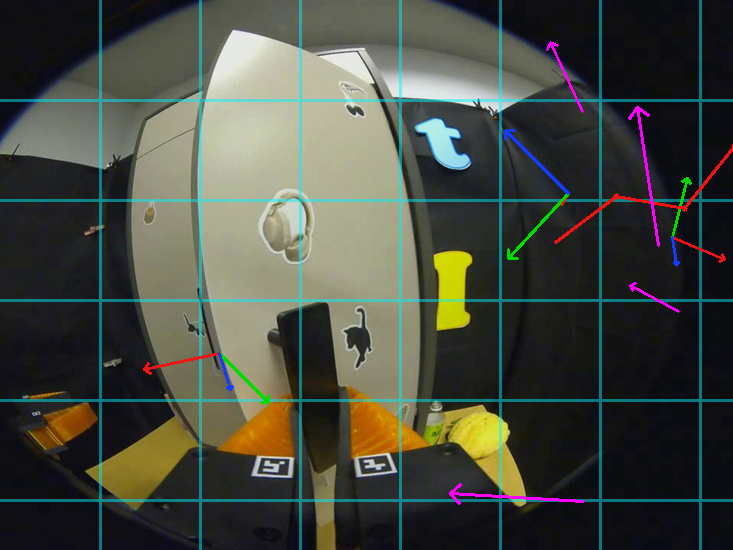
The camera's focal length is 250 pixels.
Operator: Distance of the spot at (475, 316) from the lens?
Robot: It's 21.9 inches away.
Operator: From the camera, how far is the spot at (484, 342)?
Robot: Roughly 22.4 inches.
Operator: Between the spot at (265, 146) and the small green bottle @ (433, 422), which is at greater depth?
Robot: The small green bottle @ (433, 422) is the farther one.
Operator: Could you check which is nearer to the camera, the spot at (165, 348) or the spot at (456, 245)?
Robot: The spot at (165, 348) is closer.
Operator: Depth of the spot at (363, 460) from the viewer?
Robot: Estimated at 2.4 inches.
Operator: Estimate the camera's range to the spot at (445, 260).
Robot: It's 20.9 inches away.
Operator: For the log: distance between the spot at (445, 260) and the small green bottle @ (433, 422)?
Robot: Roughly 14.7 inches in a straight line.
